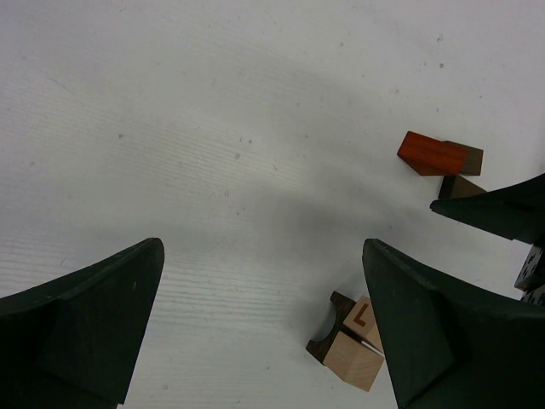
Question: To approach the dark notched block located at <455, 187> from the side away from the light tan block located at <349, 358>, do I come in from the left or right, in the camera view?
Answer: right

Question: If the photo were read like a map with north at the top, which of the dark notched block located at <455, 187> or the light tan block located at <349, 358> would be further south?
Answer: the light tan block

Question: If the image were rotated 180 degrees, which side of the light tan block located at <349, 358> would the dark notched block located at <455, 187> be on, right or left?
Answer: left

